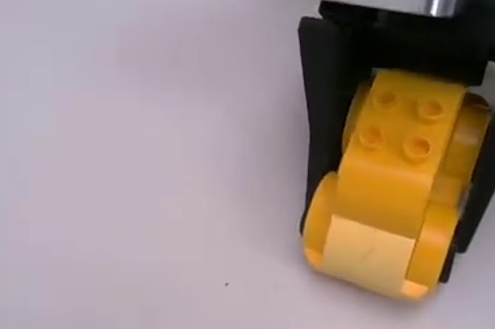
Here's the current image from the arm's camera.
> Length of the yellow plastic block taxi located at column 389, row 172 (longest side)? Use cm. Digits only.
8.3
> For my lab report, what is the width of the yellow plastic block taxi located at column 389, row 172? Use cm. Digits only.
4.9
